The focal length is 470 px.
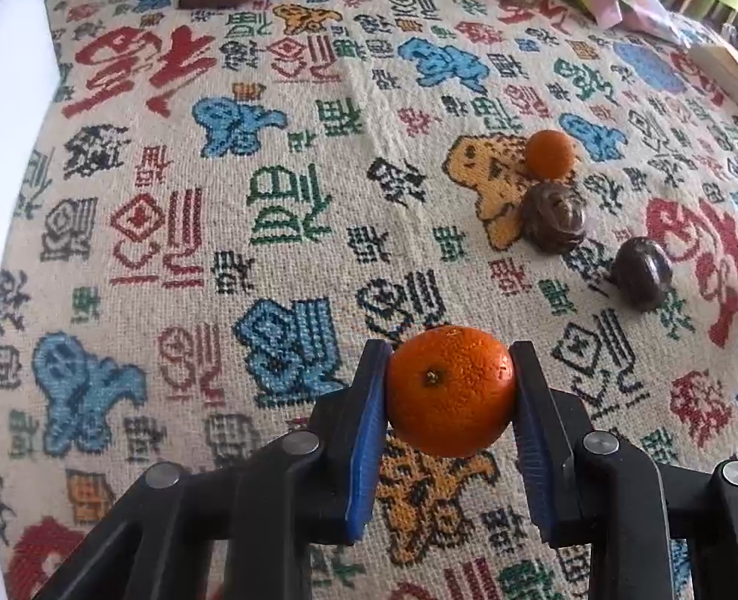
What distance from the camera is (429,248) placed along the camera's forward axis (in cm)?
23.5

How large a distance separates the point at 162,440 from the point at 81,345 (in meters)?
0.06

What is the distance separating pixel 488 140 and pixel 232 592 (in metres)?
0.29

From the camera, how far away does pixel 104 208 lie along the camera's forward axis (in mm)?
221

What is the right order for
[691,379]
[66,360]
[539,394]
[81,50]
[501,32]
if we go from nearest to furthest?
[539,394], [66,360], [691,379], [81,50], [501,32]

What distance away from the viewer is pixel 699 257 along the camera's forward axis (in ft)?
0.85

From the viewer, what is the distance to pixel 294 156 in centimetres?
25.7

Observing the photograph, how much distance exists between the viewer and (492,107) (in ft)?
1.00

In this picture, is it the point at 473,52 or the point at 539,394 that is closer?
the point at 539,394

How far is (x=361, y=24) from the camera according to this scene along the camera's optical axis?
13.46 inches

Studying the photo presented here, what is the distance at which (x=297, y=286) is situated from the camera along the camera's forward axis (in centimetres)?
21.6

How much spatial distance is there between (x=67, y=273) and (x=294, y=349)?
0.406ft

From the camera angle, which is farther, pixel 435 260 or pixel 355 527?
pixel 435 260

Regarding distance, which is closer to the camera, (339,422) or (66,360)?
(339,422)

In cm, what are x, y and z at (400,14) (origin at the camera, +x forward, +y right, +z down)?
(35.9, 2.1, -25.1)

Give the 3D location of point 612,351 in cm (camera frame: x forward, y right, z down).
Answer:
(21.7, 12.4, 3.0)

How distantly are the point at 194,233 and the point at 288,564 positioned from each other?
19.4cm

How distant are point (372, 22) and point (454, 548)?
381 millimetres

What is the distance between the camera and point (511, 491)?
0.18 m

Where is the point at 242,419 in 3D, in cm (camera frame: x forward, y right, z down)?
(18.2, -5.2, 4.9)

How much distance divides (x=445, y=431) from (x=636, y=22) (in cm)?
56.8

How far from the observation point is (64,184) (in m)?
0.22

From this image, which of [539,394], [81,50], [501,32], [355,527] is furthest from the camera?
[501,32]
